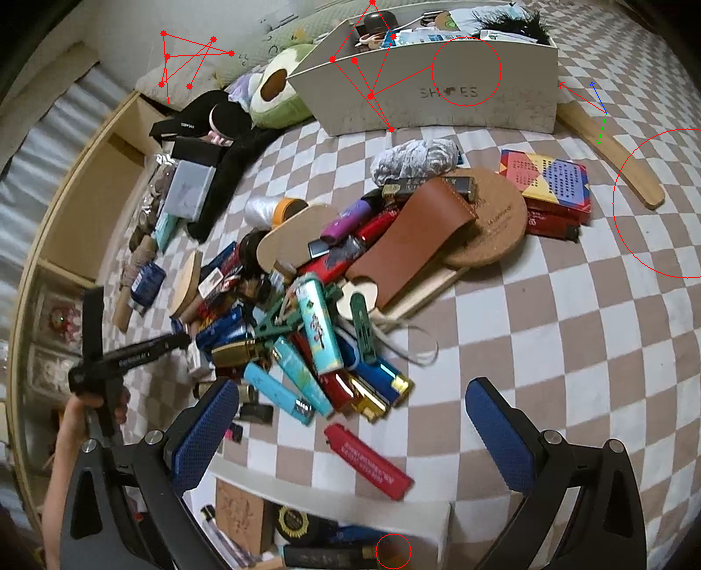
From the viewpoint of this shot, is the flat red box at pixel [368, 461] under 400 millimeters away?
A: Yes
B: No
A
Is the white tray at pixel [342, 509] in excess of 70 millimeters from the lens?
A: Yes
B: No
A
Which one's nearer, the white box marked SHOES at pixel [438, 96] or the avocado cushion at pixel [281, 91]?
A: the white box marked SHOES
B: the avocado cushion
A
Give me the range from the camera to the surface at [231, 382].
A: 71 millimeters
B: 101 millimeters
B
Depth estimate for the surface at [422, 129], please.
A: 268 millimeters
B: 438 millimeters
A
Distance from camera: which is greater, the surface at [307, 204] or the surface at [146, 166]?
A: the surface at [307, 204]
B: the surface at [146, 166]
B
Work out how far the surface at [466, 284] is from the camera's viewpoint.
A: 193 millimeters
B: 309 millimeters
A
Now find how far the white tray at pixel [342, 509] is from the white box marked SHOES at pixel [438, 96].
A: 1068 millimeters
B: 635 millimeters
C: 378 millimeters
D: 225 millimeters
C
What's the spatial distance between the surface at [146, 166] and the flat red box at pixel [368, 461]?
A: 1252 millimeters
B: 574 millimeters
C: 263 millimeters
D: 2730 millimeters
A
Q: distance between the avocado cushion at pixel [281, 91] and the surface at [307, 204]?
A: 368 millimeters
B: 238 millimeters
B
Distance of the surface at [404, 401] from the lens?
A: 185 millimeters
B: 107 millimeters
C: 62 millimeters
A
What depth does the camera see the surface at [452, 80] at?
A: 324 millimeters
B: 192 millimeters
B
